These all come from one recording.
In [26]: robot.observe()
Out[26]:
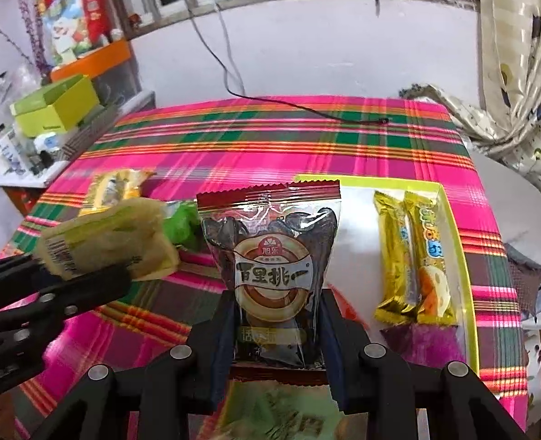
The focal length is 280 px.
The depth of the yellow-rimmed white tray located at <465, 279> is 16.8 centimeters.
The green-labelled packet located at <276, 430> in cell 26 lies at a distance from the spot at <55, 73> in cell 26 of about 105.5 centimeters.
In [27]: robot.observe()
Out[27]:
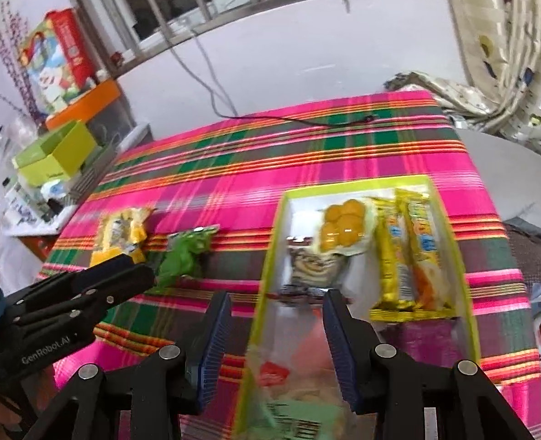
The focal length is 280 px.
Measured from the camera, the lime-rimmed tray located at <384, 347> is 7.4 centimeters away.
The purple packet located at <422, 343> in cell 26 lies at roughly 13.6 centimeters from the camera.
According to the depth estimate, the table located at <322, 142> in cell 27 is 40.3 centimeters from the camera.
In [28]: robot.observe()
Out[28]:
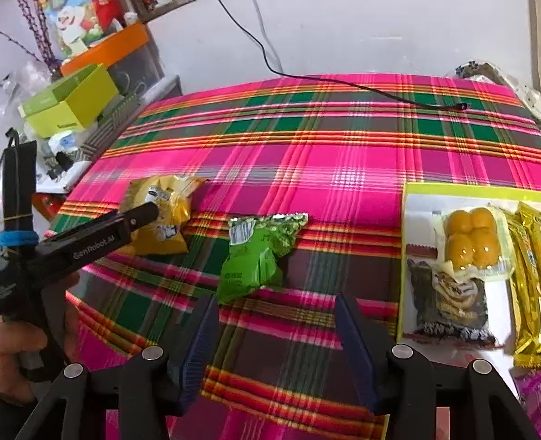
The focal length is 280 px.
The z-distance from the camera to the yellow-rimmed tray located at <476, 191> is 18.3 centimeters.
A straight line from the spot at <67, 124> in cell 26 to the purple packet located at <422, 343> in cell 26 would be 80.2 centimeters long.
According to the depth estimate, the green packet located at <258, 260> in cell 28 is 19.5 centimeters from the camera.
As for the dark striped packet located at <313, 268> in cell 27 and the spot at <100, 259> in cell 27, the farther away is the spot at <100, 259> in cell 27.
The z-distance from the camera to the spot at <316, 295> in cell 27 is 19.9 centimeters.
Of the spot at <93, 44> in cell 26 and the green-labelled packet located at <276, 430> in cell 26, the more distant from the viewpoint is the spot at <93, 44> in cell 26.
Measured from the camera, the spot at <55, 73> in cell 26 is 62.4 centimeters away.
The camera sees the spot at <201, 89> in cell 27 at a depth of 76.3 centimeters.
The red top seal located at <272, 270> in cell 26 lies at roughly 11.6 centimeters from the camera.
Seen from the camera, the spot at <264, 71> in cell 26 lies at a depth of 70.0 centimeters.
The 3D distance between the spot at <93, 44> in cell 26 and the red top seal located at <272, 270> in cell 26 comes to 91.9 centimeters.
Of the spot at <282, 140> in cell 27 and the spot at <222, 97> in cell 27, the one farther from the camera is the spot at <222, 97> in cell 27.
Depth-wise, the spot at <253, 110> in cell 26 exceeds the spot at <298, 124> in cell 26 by 6.9 centimeters.
